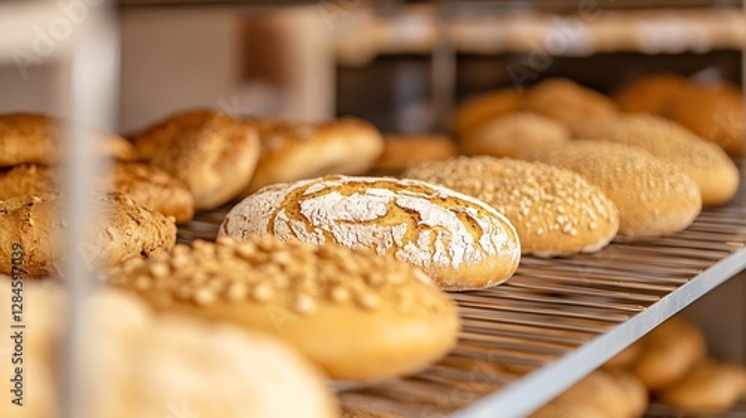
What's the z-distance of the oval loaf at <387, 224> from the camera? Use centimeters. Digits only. 129.2
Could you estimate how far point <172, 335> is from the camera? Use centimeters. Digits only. 91.7
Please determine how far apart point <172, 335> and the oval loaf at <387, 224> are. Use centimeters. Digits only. 39.5
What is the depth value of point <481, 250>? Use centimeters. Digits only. 129.4
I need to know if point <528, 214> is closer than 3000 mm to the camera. Yes
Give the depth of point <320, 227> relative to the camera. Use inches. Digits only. 51.3
